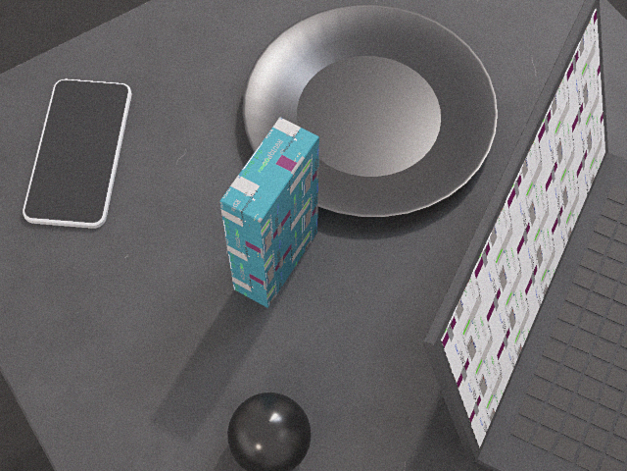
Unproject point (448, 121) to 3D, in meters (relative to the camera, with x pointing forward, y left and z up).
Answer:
(0.969, -0.130, 0.110)

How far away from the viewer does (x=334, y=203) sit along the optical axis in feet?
2.996

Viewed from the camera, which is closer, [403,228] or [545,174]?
[545,174]

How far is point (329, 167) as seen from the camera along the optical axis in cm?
94.7

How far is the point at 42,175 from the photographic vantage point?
3.074 ft

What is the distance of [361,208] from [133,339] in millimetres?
234

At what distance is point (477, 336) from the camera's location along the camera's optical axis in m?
0.731

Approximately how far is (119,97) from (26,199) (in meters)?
0.136

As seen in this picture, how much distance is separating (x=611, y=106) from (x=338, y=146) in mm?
274

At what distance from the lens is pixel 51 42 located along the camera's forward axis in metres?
1.915

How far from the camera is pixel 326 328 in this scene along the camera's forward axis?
0.878 meters

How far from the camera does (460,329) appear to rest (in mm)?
694

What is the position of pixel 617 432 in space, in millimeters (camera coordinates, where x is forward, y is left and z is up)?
(824, -250, -162)

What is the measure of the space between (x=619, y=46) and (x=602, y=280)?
272 millimetres

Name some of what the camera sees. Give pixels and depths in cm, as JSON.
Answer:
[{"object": "ball", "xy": [268, 433], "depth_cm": 76.8}, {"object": "box", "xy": [272, 211], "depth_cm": 75.6}]

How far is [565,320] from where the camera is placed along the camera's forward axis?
2.849ft

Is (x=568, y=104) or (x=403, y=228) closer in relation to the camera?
(x=568, y=104)
